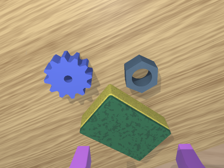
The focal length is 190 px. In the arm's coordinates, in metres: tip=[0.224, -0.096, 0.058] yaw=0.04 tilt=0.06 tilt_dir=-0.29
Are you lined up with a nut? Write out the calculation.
Nut: at (143, 81)
Where the gripper would land: (122, 84)
Gap right in the picture ~ 0.021 m
Gap up in the picture ~ 0.008 m
Picture right, in the arm's axes = (cos(yaw), sin(yaw)) = (cos(0.04), sin(0.04)) = (0.999, 0.040)
Picture up, in the arm's axes = (-sin(yaw), cos(yaw)) = (-0.040, 0.999)
Move = gap right * picture right + gap up * picture up = 0.021 * (0.999, 0.040) + 0.008 * (-0.040, 0.999) = (0.021, 0.009) m
Goal = tip + move = (0.224, -0.096) + (0.021, 0.009) = (0.245, -0.087) m
Length of the move = sqrt(0.021**2 + 0.009**2) = 0.023 m
Lined up (within 0.02 m)? 0.023 >= 0.02, so no
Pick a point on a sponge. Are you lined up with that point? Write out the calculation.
Sponge: at (124, 124)
Where the gripper would land: (122, 84)
Gap right in the picture ~ -0.001 m
Gap up in the picture ~ -0.032 m
Picture right, in the arm's axes = (cos(yaw), sin(yaw)) = (cos(0.04), sin(0.04)) = (0.999, 0.040)
Picture up, in the arm's axes = (-sin(yaw), cos(yaw)) = (-0.040, 0.999)
Move = gap right * picture right + gap up * picture up = -0.001 * (0.999, 0.040) + (-0.032) * (-0.040, 0.999) = (0.000, -0.032) m
Goal = tip + move = (0.224, -0.096) + (0.000, -0.032) = (0.224, -0.128) m
Length of the move = sqrt(0.000**2 + (-0.032)**2) = 0.032 m
Lined up (within 0.02 m)? 0.032 >= 0.02, so no
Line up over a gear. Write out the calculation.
Gear: at (71, 69)
Where the gripper would land: (122, 84)
Gap right in the picture ~ -0.051 m
Gap up in the picture ~ 0.030 m
Picture right, in the arm's axes = (cos(yaw), sin(yaw)) = (cos(0.04), sin(0.04)) = (0.999, 0.040)
Picture up, in the arm's axes = (-sin(yaw), cos(yaw)) = (-0.040, 0.999)
Move = gap right * picture right + gap up * picture up = -0.051 * (0.999, 0.040) + 0.030 * (-0.040, 0.999) = (-0.052, 0.028) m
Goal = tip + move = (0.224, -0.096) + (-0.052, 0.028) = (0.172, -0.068) m
Length of the move = sqrt((-0.052)**2 + 0.028**2) = 0.059 m
Lined up to begin with (within 0.02 m)? 0.059 >= 0.02, so no
